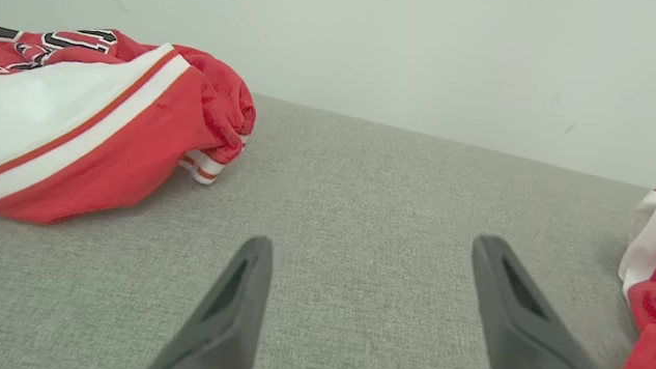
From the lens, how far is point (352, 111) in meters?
0.633

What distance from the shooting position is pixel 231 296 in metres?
0.092

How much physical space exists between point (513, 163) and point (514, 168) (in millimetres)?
12

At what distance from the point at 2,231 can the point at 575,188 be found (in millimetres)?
399

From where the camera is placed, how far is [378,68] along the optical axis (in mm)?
611

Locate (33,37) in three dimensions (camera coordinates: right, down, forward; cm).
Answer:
(-20.7, -10.3, 37.6)

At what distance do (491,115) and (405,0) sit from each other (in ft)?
0.560

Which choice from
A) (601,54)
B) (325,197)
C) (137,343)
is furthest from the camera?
(601,54)

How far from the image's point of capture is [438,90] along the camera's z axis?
0.616 metres

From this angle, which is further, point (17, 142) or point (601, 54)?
point (601, 54)

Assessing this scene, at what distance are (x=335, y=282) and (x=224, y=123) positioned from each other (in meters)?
0.103

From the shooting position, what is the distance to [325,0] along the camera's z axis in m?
0.587

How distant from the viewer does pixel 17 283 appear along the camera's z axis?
0.212 meters

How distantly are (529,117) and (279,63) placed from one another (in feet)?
1.021

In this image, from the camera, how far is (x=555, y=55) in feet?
1.934

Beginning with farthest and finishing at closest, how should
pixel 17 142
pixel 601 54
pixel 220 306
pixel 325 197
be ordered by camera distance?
pixel 601 54 > pixel 325 197 > pixel 17 142 > pixel 220 306

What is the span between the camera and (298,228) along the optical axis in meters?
0.274

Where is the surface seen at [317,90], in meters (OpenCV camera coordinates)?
(-0.013, -0.113, 0.627)

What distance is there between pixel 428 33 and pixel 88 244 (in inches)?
18.34

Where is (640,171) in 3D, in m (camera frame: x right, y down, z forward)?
(0.408, -0.019, 0.632)

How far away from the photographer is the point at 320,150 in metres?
0.367

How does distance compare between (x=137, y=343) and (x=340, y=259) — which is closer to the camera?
(x=137, y=343)

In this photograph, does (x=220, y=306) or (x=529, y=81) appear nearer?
(x=220, y=306)
